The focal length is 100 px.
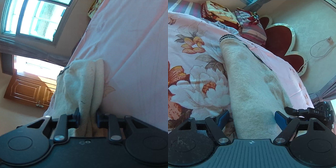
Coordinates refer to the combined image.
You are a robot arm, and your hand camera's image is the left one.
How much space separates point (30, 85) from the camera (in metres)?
2.402

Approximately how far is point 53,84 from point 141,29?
2.864 meters

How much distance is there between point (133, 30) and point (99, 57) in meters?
0.097

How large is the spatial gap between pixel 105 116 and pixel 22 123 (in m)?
2.511

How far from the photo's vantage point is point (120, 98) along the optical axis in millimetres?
121

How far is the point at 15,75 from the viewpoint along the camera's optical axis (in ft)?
7.535

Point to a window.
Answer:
(36,20)

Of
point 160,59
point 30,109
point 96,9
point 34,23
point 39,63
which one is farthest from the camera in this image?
point 39,63

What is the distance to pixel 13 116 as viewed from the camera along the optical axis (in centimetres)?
182.4

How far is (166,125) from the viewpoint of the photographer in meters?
0.056

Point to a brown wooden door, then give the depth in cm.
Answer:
(27, 91), 226.9 cm

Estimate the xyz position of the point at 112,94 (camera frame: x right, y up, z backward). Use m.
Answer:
(0.042, -0.015, -0.137)

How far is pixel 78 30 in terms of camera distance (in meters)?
1.655

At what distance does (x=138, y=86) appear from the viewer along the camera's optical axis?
0.099 metres

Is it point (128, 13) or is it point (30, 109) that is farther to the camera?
point (30, 109)

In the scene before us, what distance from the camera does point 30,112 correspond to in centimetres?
212.6

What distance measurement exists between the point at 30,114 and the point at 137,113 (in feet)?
8.426

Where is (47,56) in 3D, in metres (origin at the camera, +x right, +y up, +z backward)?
(-0.773, 0.582, -1.892)

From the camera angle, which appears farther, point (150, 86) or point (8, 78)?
point (8, 78)
